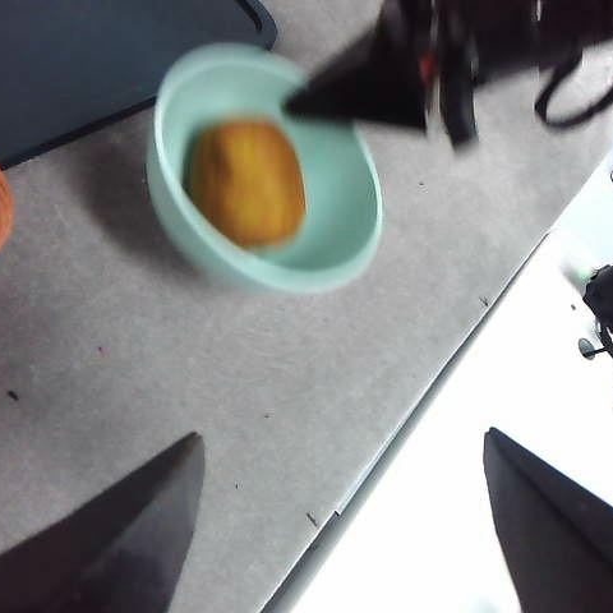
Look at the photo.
Input: Question for the scene: gripper goes 30 centimetres ahead in its facing direction — is the bowl seen at (215, 83) still beyond it? Write 1 for yes and 0 for no.
Output: 0
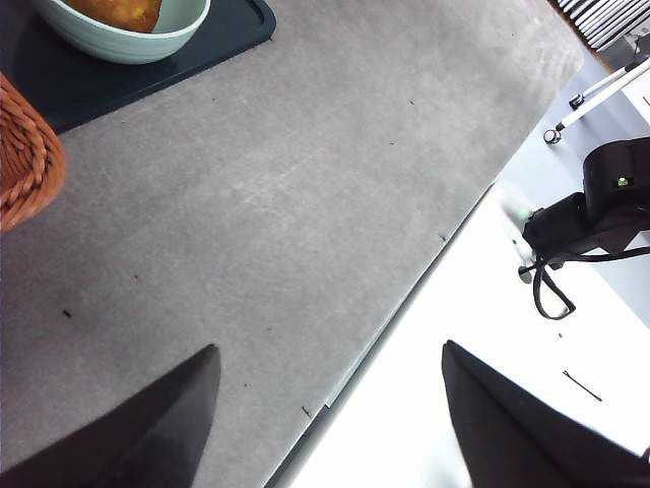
Input: Question for the scene: gripper goes 20 centimetres ahead in its facing direction — is the brown oval fruit seen at (136, 15) still beyond it? Write 1 for yes and 0 for no.
Output: 1
